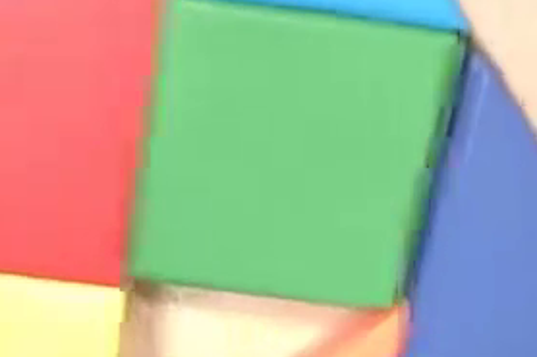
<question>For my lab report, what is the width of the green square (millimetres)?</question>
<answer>To grasp the green square, the gripper must open about 37mm.</answer>
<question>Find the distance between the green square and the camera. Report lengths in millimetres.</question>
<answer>Looking through the camera, the green square is about 114mm away.</answer>
